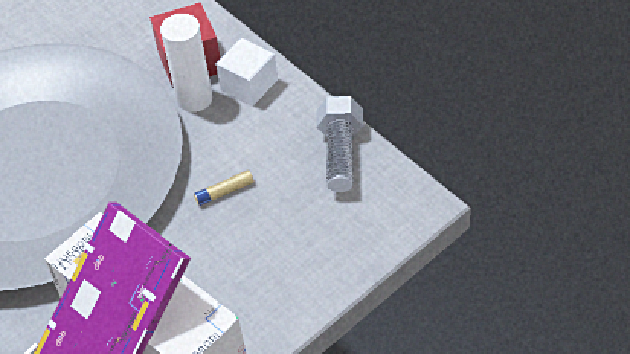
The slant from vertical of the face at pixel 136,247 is 47°.
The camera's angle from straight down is 37°.
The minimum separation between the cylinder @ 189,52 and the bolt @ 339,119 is 3.5 inches.
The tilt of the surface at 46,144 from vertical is 90°.
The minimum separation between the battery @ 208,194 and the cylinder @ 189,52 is 3.0 inches.
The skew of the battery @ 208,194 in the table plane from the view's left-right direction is 27°.
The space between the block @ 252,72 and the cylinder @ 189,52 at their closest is 0.3 inches.
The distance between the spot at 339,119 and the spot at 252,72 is 3.2 inches.
